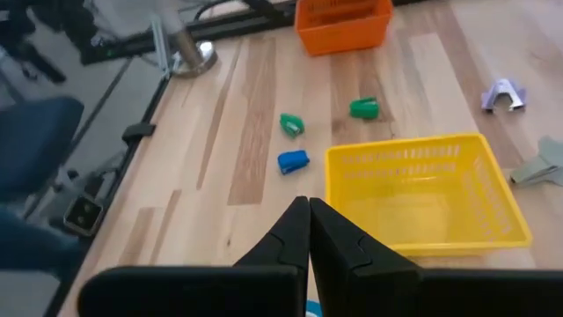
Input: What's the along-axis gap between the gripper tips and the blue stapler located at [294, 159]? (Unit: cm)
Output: 23.7 cm
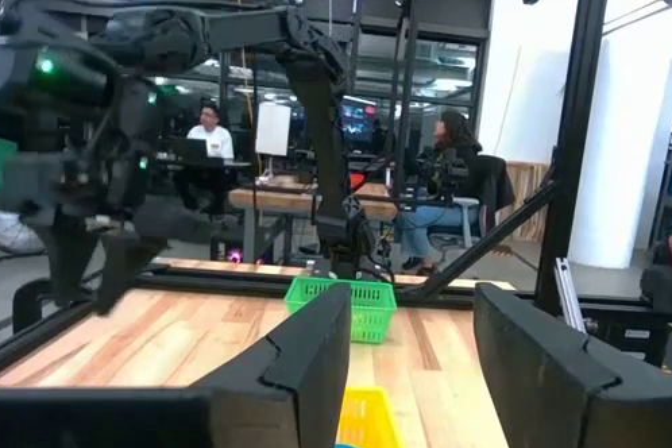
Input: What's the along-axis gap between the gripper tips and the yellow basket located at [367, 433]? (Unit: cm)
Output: 20.3 cm
